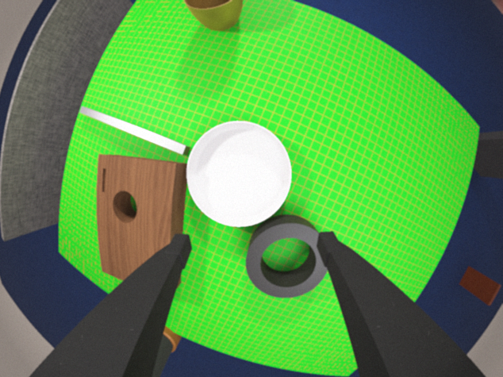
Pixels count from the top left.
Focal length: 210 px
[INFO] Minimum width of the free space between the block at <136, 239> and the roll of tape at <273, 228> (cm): 10.8 centimetres
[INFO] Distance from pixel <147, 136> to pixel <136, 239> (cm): 15.8 centimetres
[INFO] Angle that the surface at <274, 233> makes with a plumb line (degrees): 90 degrees
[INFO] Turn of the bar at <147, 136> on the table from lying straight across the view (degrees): 23 degrees
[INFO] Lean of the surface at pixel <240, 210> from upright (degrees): 90 degrees
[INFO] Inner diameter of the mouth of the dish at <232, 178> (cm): 13.8 centimetres
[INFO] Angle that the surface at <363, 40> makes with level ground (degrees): 0 degrees
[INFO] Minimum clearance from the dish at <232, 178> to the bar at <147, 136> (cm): 1.7 centimetres
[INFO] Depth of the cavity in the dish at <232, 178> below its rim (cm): 2.4 centimetres
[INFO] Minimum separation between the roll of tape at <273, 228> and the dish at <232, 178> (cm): 0.9 centimetres
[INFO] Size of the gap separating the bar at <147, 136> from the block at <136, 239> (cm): 1.3 centimetres
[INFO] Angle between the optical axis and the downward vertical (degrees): 7 degrees
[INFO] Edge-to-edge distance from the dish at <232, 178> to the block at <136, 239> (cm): 0.9 centimetres
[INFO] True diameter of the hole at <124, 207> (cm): 4.9 centimetres
